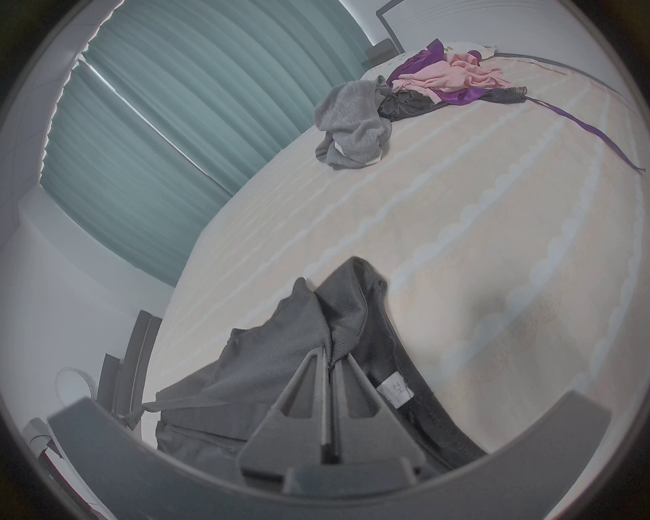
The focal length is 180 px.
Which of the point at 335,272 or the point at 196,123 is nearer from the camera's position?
the point at 335,272

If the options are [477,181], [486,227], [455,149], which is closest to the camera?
[486,227]

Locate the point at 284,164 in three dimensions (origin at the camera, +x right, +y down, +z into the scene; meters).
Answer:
(-0.168, -0.390, 0.658)

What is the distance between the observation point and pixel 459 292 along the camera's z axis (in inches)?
4.17

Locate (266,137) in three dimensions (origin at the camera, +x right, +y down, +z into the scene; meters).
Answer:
(-0.469, -0.962, 1.176)

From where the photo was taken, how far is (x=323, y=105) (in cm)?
27.9

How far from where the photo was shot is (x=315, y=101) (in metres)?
1.071

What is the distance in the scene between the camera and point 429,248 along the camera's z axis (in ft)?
0.450

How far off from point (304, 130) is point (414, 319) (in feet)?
5.094

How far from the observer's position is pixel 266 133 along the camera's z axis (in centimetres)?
115.6

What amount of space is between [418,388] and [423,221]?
0.457ft

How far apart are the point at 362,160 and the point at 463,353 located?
27.8cm

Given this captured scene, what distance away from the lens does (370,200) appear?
214mm

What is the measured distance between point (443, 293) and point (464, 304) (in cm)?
1.7

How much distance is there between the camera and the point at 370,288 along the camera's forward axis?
132mm

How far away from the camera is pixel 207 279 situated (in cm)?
47.8

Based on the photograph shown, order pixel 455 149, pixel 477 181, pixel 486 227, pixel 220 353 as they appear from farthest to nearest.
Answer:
pixel 220 353, pixel 455 149, pixel 477 181, pixel 486 227

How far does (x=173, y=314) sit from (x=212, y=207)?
123.6cm

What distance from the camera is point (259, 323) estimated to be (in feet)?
0.695

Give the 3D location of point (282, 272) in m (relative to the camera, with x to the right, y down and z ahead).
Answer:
(-0.060, 0.018, 0.241)

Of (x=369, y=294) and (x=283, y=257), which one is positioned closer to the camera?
(x=369, y=294)

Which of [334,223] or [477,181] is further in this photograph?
[334,223]

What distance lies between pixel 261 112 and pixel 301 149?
86.0 centimetres
